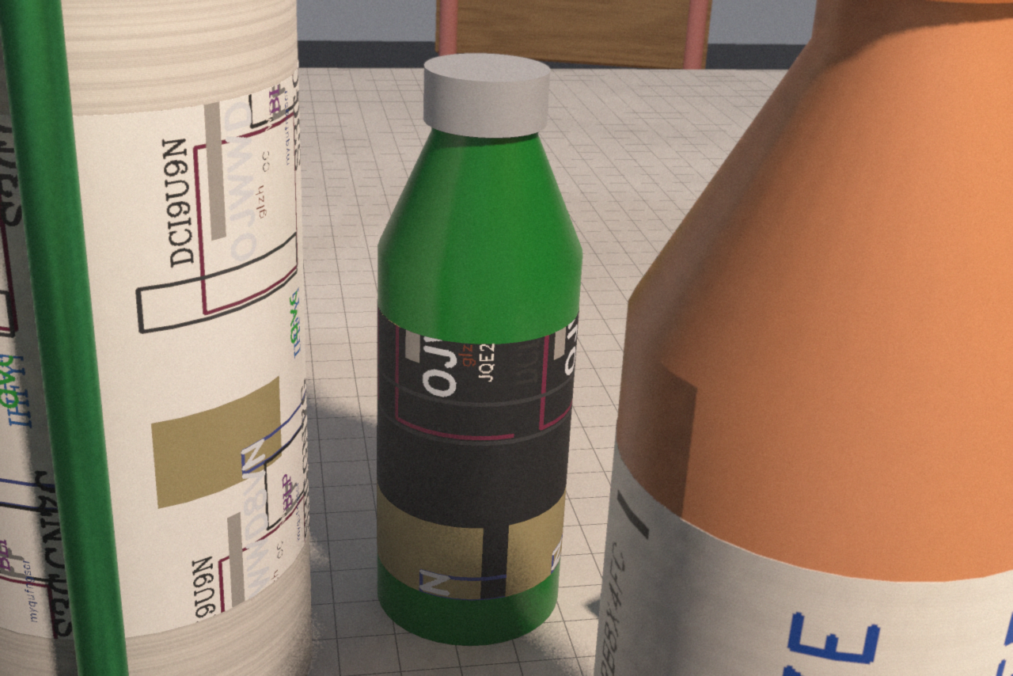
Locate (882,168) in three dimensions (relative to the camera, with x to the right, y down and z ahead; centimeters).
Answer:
(4.6, -2.1, 15.7)

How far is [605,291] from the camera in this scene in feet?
1.875

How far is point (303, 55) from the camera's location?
4277 mm

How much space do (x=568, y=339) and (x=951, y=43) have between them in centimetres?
17.0

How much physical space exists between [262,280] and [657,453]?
0.383ft

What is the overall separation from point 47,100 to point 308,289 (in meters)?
0.346

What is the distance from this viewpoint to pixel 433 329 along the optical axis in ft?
0.994

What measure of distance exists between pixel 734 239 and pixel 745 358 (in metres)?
0.017

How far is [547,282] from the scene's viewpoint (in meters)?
0.302

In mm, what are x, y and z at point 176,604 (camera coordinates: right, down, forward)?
(-72, 58, 275)

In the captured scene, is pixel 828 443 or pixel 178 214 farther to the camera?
pixel 178 214

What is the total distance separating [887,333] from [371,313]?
397 millimetres

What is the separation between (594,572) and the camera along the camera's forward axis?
1.222 ft

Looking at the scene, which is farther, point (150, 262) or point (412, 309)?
point (412, 309)

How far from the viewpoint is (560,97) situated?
35.36 inches

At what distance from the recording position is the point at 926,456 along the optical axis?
155mm

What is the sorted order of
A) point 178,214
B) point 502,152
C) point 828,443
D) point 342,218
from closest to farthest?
1. point 828,443
2. point 178,214
3. point 502,152
4. point 342,218

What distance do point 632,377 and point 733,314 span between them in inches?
0.88

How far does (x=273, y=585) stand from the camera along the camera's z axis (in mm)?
295

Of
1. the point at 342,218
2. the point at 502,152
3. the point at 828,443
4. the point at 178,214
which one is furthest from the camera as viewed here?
the point at 342,218

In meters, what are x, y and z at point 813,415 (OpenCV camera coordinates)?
(0.038, 0.010, 0.156)

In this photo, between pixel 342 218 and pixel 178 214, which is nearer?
pixel 178 214

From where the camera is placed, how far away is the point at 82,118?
22.7 cm
